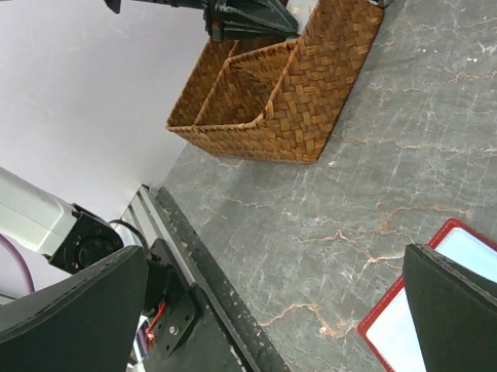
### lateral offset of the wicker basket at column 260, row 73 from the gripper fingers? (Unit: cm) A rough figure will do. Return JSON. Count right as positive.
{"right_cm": -2}

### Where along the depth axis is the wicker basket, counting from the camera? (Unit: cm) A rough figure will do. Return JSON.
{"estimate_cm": 53}

